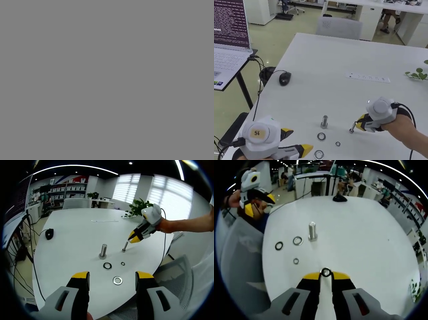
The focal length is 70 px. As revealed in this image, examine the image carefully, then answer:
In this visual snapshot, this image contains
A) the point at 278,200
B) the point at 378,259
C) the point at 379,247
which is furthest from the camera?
the point at 278,200

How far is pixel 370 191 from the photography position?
1736 millimetres

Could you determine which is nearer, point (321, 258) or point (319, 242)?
point (321, 258)

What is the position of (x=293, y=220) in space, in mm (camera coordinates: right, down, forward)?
(-136, -94, 288)

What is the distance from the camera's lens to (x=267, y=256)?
0.191 m

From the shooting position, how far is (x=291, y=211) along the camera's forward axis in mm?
329

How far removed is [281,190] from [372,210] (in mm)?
4837

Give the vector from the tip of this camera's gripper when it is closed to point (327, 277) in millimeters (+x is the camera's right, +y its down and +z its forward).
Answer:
(8, 39, 51)

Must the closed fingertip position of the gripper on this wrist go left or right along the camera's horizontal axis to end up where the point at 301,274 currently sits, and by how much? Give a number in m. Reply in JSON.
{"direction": "left", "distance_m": 0.065}

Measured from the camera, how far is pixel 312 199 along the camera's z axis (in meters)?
0.412

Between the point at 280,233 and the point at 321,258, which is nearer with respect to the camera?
the point at 321,258

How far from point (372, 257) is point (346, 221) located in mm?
198

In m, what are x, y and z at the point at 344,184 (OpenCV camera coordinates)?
(0.603, -1.622, 1.478)

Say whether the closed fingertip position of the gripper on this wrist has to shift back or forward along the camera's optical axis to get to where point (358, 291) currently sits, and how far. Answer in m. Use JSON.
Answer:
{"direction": "back", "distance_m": 0.076}

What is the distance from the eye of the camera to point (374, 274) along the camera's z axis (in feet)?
0.592

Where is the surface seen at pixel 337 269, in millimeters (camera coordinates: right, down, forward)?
(41, 82, 191)

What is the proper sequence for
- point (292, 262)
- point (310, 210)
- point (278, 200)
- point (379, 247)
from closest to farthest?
point (292, 262) → point (379, 247) → point (310, 210) → point (278, 200)

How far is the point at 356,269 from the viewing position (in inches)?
7.59

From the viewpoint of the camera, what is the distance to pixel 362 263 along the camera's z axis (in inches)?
8.03

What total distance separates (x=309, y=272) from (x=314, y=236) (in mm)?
111

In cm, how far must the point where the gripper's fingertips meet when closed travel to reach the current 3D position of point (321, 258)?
8.3

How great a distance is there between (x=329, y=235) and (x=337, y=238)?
1.19 inches

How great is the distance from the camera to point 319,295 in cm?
14.7

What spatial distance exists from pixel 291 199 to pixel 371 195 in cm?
297.8

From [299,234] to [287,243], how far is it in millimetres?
58

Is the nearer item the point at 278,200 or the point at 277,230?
the point at 277,230

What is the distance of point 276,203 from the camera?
189.0 centimetres
